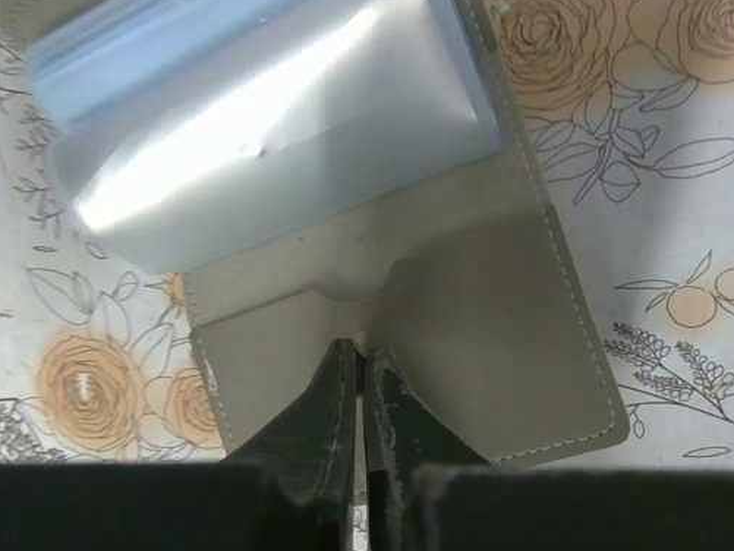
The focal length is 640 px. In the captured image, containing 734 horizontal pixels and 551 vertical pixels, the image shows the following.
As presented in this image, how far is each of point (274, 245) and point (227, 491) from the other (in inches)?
5.29

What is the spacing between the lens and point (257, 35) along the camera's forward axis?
0.127 m

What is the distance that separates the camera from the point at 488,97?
0.138 meters

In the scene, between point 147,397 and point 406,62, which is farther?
point 147,397

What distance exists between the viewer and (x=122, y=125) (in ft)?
0.442

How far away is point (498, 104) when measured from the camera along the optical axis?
0.491 ft

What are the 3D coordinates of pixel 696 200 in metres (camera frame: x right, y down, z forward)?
(0.080, -0.018, 0.153)

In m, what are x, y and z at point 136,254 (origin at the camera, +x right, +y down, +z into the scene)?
(-0.056, -0.005, 0.153)

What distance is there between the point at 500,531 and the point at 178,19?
125 millimetres

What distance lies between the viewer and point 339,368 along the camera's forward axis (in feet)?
0.398

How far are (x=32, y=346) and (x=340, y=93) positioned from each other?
0.143m

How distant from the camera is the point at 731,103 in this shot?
0.148 m

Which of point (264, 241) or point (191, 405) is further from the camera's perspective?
point (191, 405)

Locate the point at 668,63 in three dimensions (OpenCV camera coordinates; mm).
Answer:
(72, -50, 150)

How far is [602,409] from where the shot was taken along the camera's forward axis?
5.79 inches

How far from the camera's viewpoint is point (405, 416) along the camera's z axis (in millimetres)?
96

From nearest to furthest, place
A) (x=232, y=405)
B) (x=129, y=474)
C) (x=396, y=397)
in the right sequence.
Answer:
1. (x=129, y=474)
2. (x=396, y=397)
3. (x=232, y=405)

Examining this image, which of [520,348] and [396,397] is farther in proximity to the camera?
[520,348]

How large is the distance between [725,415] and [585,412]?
0.138 feet

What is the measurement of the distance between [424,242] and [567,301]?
0.120ft

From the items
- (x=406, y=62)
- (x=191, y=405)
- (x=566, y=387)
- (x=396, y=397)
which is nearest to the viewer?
(x=396, y=397)

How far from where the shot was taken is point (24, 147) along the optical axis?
195mm

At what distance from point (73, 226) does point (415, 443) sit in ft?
0.496
